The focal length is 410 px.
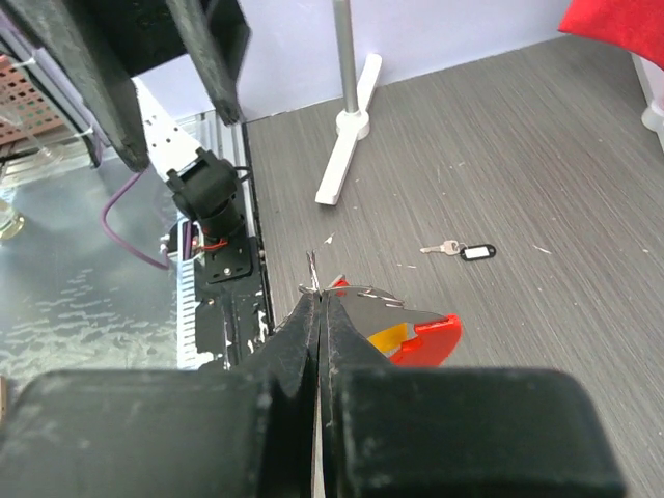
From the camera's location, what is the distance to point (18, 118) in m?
0.783

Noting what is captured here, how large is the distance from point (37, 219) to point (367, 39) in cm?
69.6

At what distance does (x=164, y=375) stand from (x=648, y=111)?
2.648ft

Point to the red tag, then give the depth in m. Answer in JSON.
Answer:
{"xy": [425, 337], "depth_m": 0.182}

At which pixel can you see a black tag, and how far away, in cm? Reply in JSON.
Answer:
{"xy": [465, 253], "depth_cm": 55.5}

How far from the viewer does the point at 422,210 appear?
0.608 metres

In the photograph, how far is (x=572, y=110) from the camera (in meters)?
0.665

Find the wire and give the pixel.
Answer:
(311,275)

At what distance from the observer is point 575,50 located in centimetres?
74.4

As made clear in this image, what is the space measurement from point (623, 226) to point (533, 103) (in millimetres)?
271

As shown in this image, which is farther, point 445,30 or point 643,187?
point 445,30

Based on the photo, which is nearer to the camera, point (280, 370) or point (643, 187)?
point (280, 370)

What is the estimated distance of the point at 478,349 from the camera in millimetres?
486

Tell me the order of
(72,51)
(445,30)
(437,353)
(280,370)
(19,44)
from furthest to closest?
(445,30), (19,44), (437,353), (72,51), (280,370)

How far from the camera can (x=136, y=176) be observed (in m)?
0.738

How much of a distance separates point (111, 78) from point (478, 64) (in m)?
0.785

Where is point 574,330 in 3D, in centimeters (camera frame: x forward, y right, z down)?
(47.9, 29.4, 9.1)

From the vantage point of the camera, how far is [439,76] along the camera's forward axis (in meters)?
0.770

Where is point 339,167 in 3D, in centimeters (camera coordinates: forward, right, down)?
(65.4, 2.2, -13.8)

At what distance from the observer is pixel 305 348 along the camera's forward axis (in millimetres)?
92
